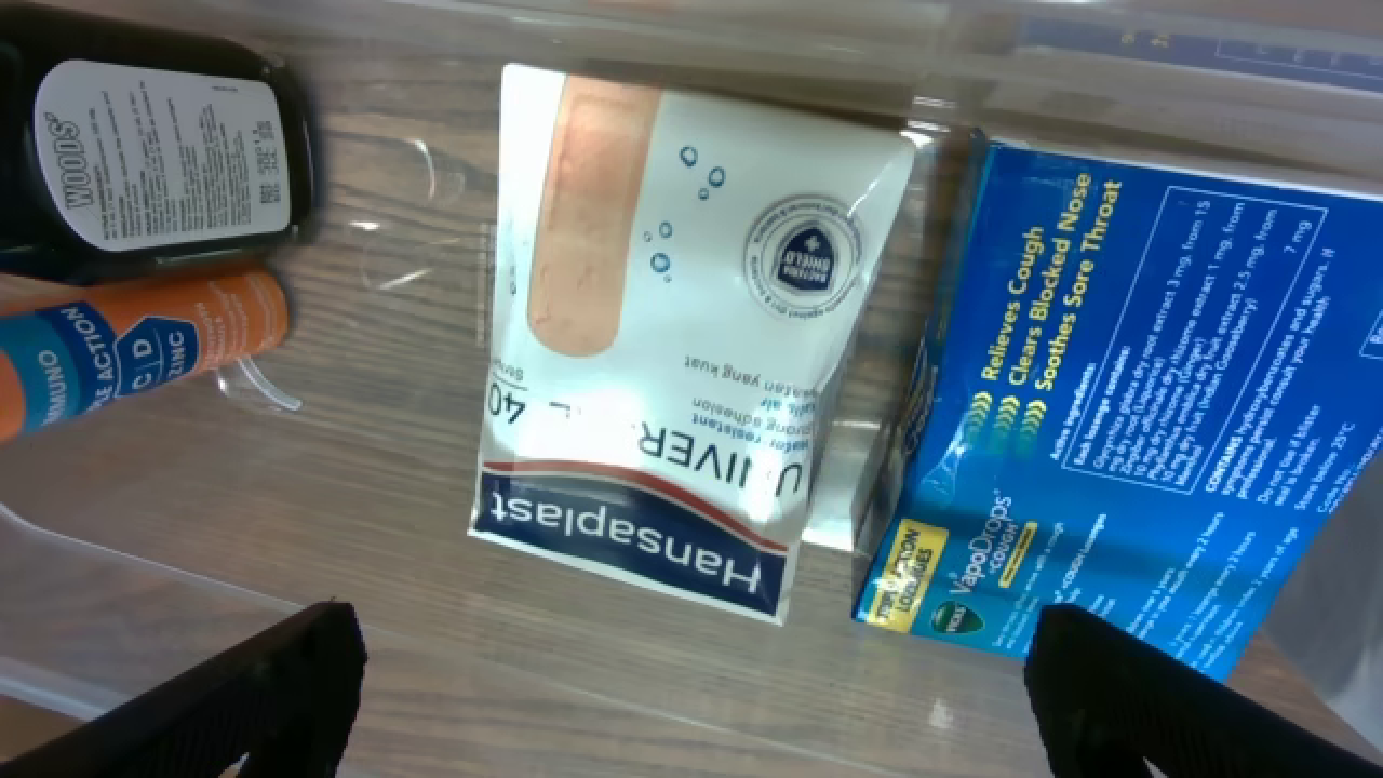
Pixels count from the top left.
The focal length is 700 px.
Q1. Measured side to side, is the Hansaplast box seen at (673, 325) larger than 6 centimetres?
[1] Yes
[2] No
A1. [1]

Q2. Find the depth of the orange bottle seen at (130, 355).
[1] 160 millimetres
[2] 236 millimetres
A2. [1]

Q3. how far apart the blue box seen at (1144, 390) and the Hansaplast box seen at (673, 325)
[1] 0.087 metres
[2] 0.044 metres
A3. [1]

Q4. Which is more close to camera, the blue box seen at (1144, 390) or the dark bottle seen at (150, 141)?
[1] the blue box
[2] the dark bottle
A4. [1]

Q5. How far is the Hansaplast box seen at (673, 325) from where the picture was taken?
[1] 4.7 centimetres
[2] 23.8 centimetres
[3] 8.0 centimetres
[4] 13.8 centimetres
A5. [4]

